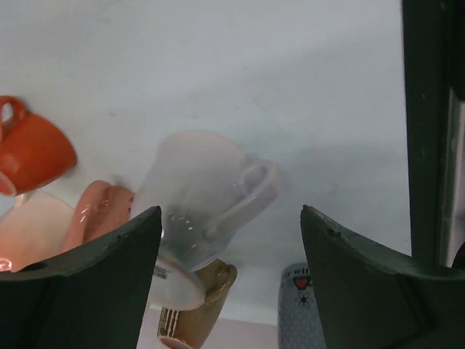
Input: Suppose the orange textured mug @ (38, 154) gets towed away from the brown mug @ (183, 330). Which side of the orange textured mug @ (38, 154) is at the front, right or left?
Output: Left
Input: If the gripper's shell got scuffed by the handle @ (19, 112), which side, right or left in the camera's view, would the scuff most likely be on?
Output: Left
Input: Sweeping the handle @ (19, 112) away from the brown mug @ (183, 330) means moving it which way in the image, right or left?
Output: Left
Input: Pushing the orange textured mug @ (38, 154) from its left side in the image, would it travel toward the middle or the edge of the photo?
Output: The middle
